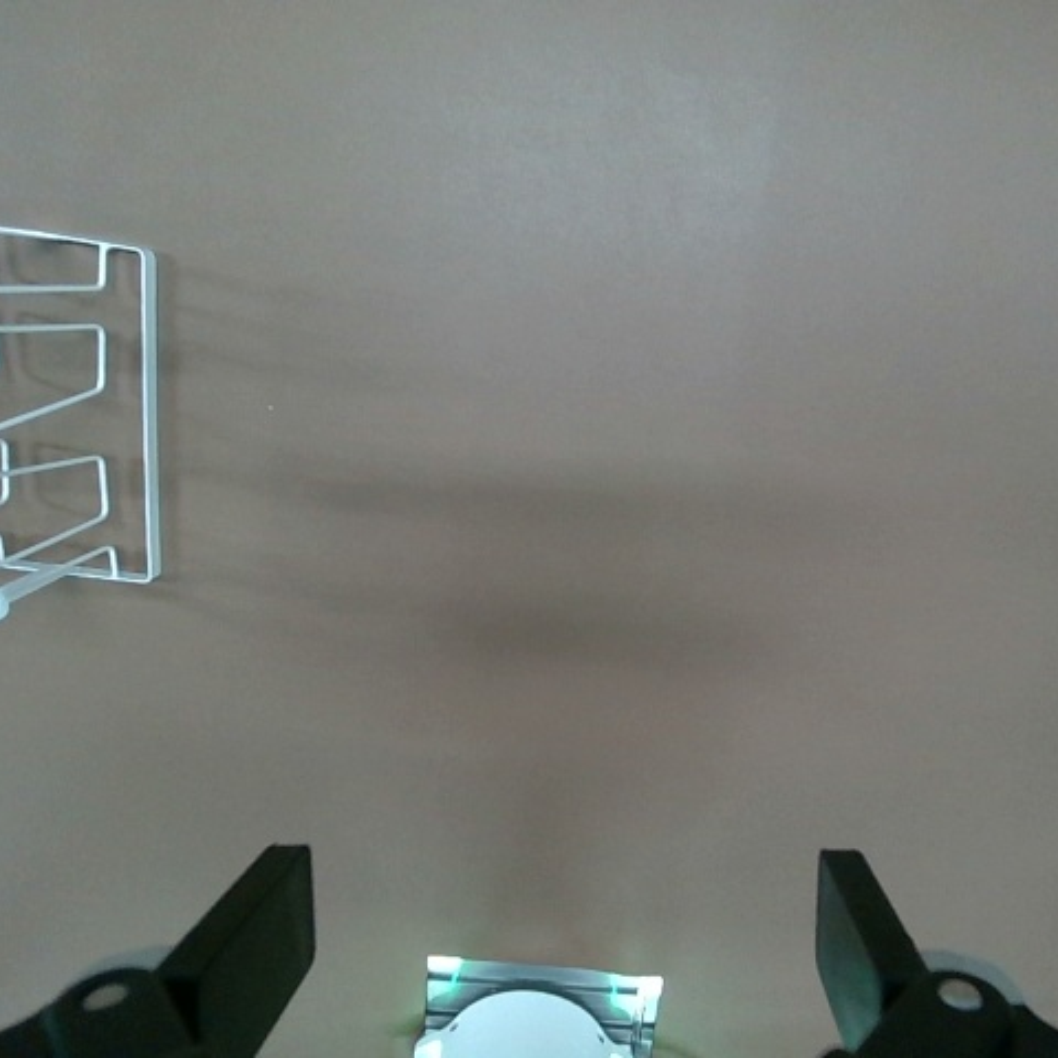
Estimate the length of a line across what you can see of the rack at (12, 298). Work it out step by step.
Real size ≈ 23.4 cm
Edges: (36, 232), (36, 589)
Size in pixels = 589 - 232 = 357 px
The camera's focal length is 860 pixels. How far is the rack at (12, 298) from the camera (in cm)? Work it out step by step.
Depth = focal length · real size / size in pixels = 860 · 23.4 / 357 = 56.4 cm
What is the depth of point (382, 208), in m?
0.538
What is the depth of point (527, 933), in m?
0.700
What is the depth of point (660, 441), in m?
0.582
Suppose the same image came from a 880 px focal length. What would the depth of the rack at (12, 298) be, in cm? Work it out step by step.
Depth = focal length · real size / size in pixels = 880 · 23.4 / 357 = 57.7 cm
